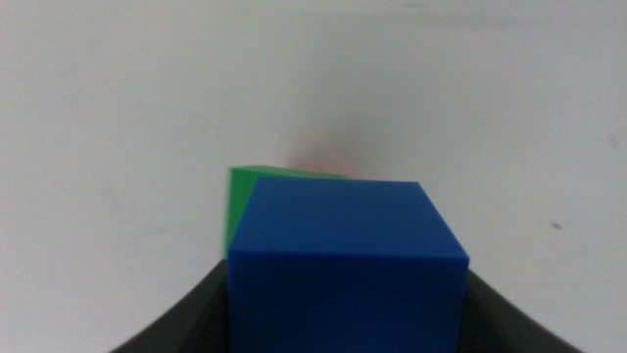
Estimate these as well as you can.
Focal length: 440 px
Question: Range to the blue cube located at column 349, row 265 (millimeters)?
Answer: Looks like 93 mm.

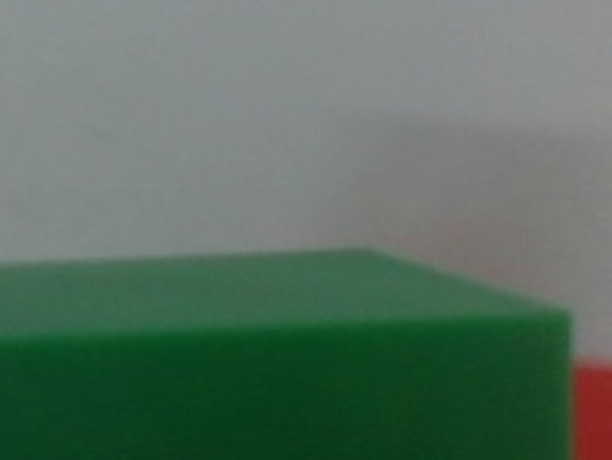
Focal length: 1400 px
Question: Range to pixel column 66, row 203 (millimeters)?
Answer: Looks like 265 mm.

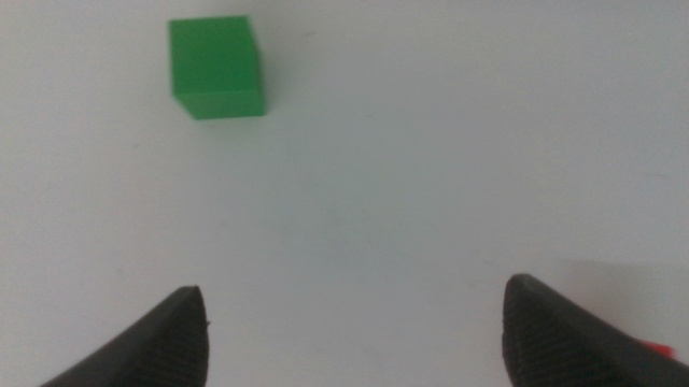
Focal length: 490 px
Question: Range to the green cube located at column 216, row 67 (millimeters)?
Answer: Looks like 307 mm.

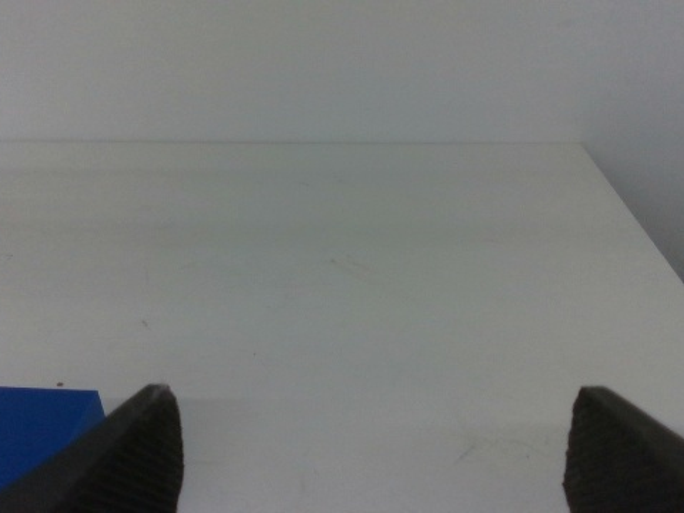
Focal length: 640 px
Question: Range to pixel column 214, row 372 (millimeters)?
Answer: Looks like 347 mm.

